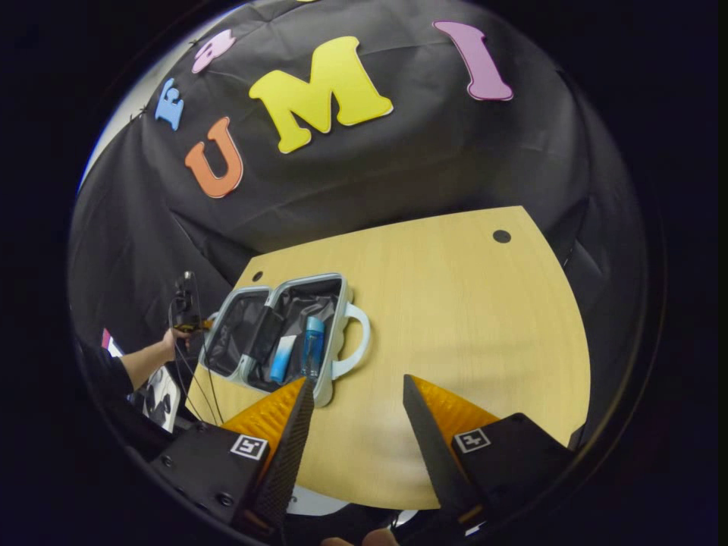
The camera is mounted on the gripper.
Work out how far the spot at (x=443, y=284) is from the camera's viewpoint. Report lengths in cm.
52.5 cm
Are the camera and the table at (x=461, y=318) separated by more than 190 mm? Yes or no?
Yes
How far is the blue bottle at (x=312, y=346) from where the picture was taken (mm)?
453 mm
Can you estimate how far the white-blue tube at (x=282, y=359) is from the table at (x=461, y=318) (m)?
0.384 m
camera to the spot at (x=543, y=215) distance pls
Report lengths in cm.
63.0 cm
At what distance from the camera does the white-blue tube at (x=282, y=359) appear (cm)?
46.5 cm
